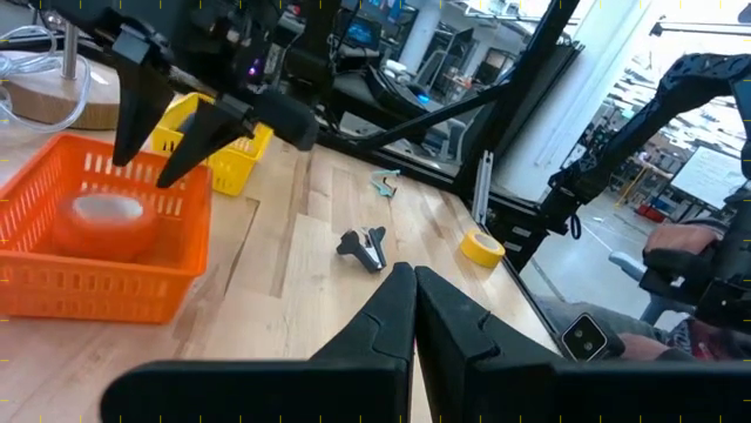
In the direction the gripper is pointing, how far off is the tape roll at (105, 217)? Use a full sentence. Ignoring sideways offset, the tape roll at (105, 217) is ahead of the fingertips along the gripper's axis by 5.7 in.
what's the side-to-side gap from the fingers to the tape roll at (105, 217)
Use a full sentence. Relative to the jaws, the side-to-side position of the tape roll at (105, 217) is 7.8 in to the left.
